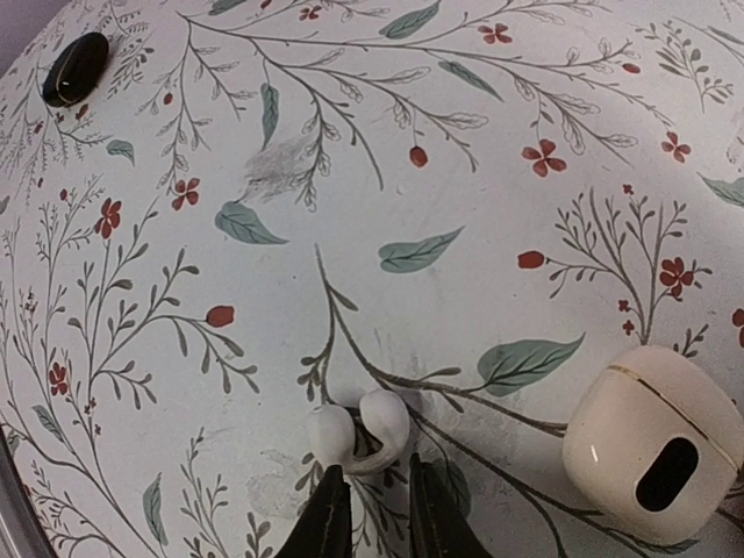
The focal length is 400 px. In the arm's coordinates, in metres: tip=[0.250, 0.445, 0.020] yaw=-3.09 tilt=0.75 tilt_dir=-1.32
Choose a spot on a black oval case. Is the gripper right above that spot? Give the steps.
Black oval case: pixel (76, 68)
Spot straight below the gripper: (385, 471)
Error right in the picture ≈ -0.177 m
Error up in the picture ≈ 0.198 m
Picture right, in the arm's axes = (cos(yaw), sin(yaw)) = (cos(-3.09), sin(-3.09)) = (-0.999, -0.052)
Picture up, in the arm's axes = (-sin(yaw), cos(yaw)) = (0.052, -0.999)
Move = error right × picture right + error up × picture up = -0.177 × (-0.999, -0.052) + 0.198 × (0.052, -0.999) = (0.187, -0.189) m
Goal = tip + move = (0.250, 0.445) + (0.187, -0.189) = (0.437, 0.256) m
Distance to move = √(0.187² + (-0.189)²) = 0.266 m
Lined up (within 0.02 m)? 0.266 ≥ 0.02, so no
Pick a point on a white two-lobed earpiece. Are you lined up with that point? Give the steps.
White two-lobed earpiece: pixel (358, 430)
Spot straight below the gripper: (385, 471)
Error right in the picture ≈ -0.007 m
Error up in the picture ≈ 0.012 m
Picture right, in the arm's axes = (cos(yaw), sin(yaw)) = (cos(-3.09), sin(-3.09)) = (-0.999, -0.052)
Picture up, in the arm's axes = (-sin(yaw), cos(yaw)) = (0.052, -0.999)
Move = error right × picture right + error up × picture up = -0.007 × (-0.999, -0.052) + 0.012 × (0.052, -0.999) = (0.008, -0.012) m
Goal = tip + move = (0.250, 0.445) + (0.008, -0.012) = (0.258, 0.433) m
Distance to move = √(0.008² + (-0.012)²) = 0.014 m
Lined up (within 0.02 m)? 0.014 < 0.02, so yes
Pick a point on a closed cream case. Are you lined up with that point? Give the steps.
Closed cream case: pixel (657, 448)
Spot straight below the gripper: (385, 471)
Error right in the picture ≈ 0.069 m
Error up in the picture ≈ 0.003 m
Picture right, in the arm's axes = (cos(yaw), sin(yaw)) = (cos(-3.09), sin(-3.09)) = (-0.999, -0.052)
Picture up, in the arm's axes = (-sin(yaw), cos(yaw)) = (0.052, -0.999)
Move = error right × picture right + error up × picture up = 0.069 × (-0.999, -0.052) + 0.003 × (0.052, -0.999) = (-0.069, -0.007) m
Goal = tip + move = (0.250, 0.445) + (-0.069, -0.007) = (0.181, 0.438) m
Distance to move = √((-0.069)² + (-0.007)²) = 0.069 m
Lined up (within 0.02 m)? 0.069 ≥ 0.02, so no
